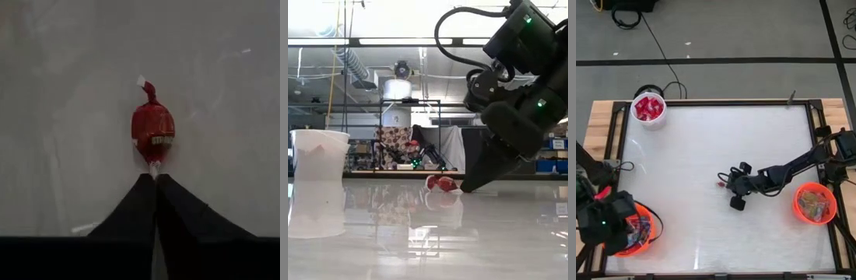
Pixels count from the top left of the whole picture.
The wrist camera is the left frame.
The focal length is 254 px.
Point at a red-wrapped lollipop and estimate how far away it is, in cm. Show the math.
Position in the image: (152, 130)
Edge pixels: (132, 126), (174, 128)
Size in the image = sqrt((174 - 132)**2 + (128 - 126)**2) = 42 px
True size ~ 1.8 cm
Distance from the camera = focal length * true size / size in the image = 254 * 1.8 / 42 = 10.9 cm
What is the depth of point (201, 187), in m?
0.101
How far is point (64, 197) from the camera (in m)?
0.101
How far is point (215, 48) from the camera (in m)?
0.126
